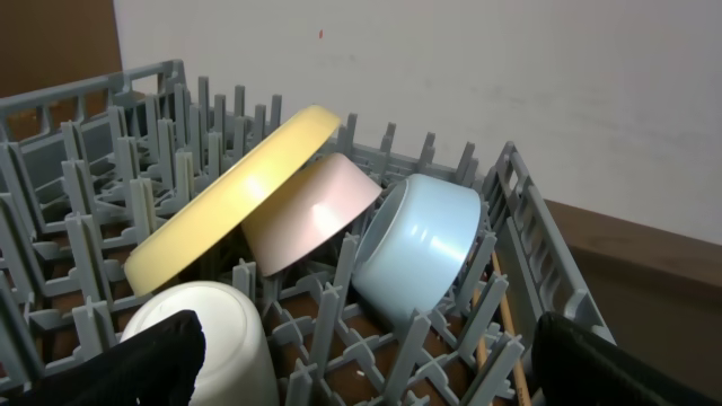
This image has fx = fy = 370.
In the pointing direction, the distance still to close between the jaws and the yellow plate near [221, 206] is 9.4 cm.
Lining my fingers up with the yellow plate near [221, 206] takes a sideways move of 7.1 cm left.
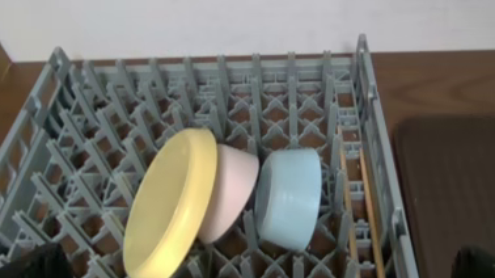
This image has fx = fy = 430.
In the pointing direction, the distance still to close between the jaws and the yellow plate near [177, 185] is 28.8 cm.
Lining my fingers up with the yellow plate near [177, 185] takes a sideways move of 7.8 cm left.
